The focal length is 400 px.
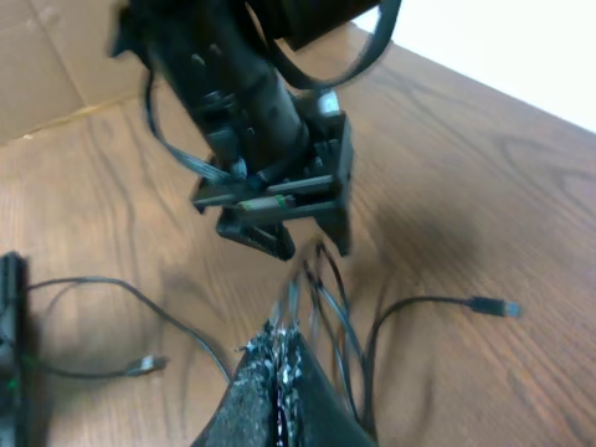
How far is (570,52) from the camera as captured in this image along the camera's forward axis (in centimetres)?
54.1

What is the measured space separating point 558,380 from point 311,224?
10.89 inches

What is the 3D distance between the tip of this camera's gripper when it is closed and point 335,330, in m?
0.308

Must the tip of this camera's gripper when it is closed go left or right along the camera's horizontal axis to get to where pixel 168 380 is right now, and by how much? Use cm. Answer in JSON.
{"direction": "left", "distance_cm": 11.4}

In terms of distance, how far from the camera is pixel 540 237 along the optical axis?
446mm

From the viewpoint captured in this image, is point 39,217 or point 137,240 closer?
point 137,240

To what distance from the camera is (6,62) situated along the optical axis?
65.1cm

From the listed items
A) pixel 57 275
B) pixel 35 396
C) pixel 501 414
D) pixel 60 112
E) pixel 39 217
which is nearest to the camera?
pixel 501 414

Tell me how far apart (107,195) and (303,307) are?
356 millimetres

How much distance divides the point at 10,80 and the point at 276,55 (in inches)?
27.39

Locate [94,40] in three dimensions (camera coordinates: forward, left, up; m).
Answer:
(0.697, 0.369, 0.334)

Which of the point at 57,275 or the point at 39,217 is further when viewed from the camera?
the point at 39,217

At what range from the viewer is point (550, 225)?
0.456 metres

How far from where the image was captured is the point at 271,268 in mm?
452

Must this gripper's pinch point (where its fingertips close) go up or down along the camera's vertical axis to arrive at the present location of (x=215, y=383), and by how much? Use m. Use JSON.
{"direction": "down", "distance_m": 0.113}

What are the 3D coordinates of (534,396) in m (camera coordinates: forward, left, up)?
(0.337, -0.188, -0.138)

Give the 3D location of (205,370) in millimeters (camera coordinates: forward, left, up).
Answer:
(375, 88, -139)

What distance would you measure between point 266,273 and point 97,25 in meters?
0.572

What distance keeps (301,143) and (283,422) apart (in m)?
0.193

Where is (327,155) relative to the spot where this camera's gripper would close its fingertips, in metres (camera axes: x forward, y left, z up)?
(0.152, -0.026, 0.075)

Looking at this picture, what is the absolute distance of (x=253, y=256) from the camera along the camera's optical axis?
46.8 centimetres

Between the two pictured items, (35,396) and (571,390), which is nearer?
(571,390)

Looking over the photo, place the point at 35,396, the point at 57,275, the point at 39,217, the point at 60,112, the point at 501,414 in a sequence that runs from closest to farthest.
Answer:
the point at 501,414
the point at 35,396
the point at 57,275
the point at 39,217
the point at 60,112

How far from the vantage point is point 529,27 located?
57.2 cm

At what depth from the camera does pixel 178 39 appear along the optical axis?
6.92 inches

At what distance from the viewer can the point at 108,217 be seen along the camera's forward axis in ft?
1.776

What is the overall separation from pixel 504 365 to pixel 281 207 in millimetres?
253
